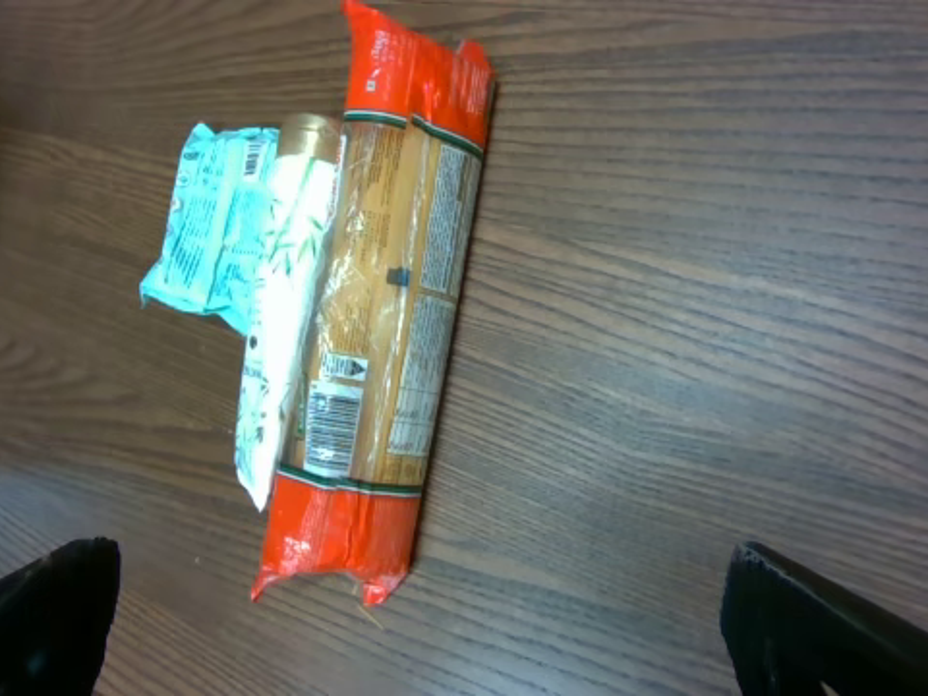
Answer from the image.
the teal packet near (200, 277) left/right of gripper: left
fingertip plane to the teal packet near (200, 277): 28.7 cm
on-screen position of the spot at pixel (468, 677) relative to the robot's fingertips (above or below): below
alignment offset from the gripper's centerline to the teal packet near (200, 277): left 13.1 cm, then down 4.8 cm
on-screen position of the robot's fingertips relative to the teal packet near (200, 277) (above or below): below
